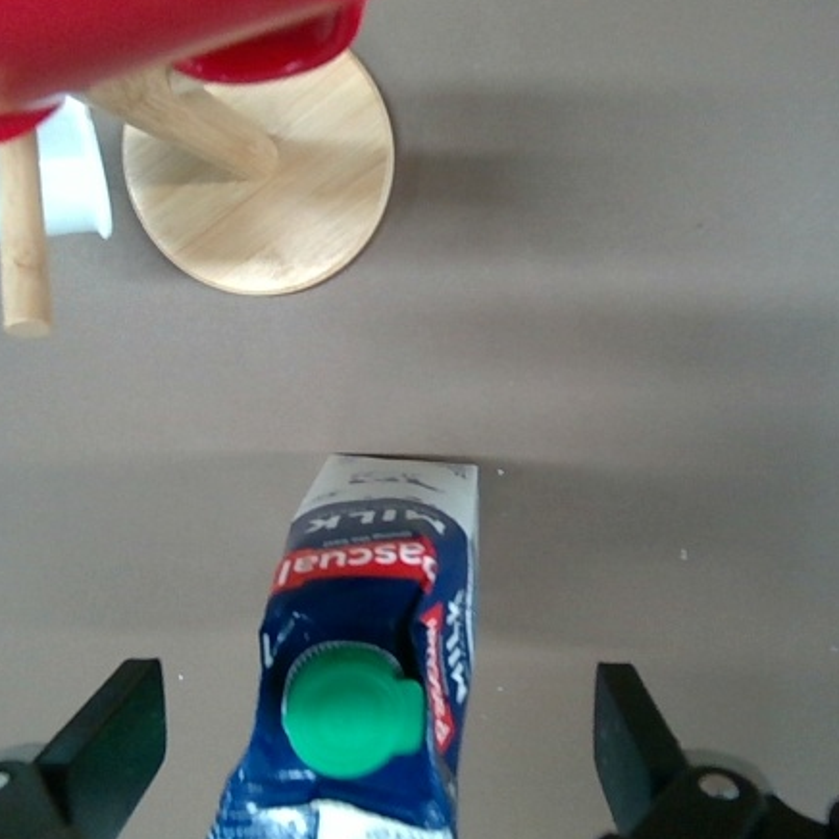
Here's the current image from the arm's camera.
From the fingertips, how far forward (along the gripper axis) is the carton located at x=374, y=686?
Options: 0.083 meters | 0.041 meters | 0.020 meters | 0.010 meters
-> 0.020 meters
